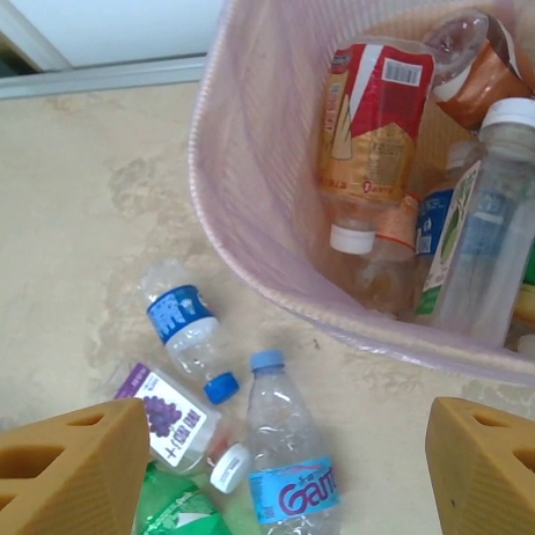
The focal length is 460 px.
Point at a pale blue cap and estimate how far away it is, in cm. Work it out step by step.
Position in the image: (266, 360)
Opposite edges: (250, 362), (283, 356)
Size in the image = √((283 − 250)² + (362 − 356)²) = 34 px
True size ≈ 3.1 cm
Distance = focal length × true size ÷ size in the image = 460 × 3.1 ÷ 34 = 41.9 cm
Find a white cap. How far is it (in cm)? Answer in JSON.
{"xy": [520, 119], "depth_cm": 26.1}
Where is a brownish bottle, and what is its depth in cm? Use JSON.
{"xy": [473, 60], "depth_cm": 27.3}
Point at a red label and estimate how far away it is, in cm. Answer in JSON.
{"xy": [374, 118], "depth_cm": 26.6}
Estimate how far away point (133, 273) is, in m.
0.531
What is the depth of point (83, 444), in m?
0.071
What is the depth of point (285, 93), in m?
0.246
